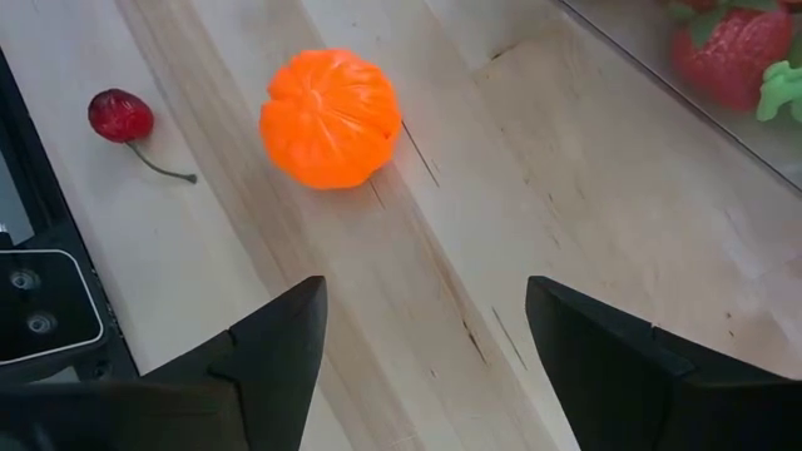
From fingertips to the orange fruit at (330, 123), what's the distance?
It's 7 centimeters.
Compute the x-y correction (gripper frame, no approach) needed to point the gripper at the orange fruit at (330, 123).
Shift 3 centimeters left and 4 centimeters up.
